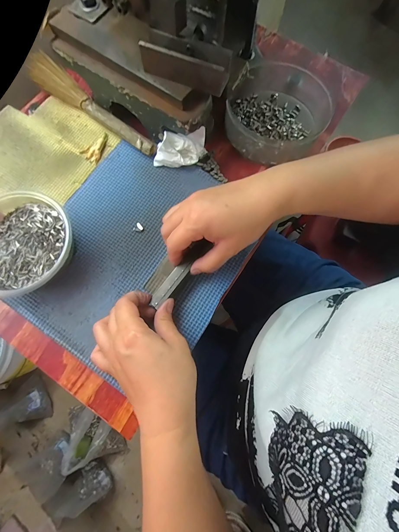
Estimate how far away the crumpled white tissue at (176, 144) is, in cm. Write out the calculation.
Edge pixels: (156, 152), (206, 152)
Actual size across the line of sight ≈ 6.5 cm
Size in the image = 206 - 156 = 50 px
Focal length ≈ 250 px
Depth = focal length · actual size / size in the image = 250 · 6.5 / 50 = 32.5 cm
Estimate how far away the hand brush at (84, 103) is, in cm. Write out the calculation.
Edge pixels: (27, 56), (148, 155)
Actual size across the line of sight ≈ 21.4 cm
Size in the image = √((148 - 27)² + (155 - 56)²) = 156 px
Depth = focal length · actual size / size in the image = 250 · 21.4 / 156 = 34.3 cm
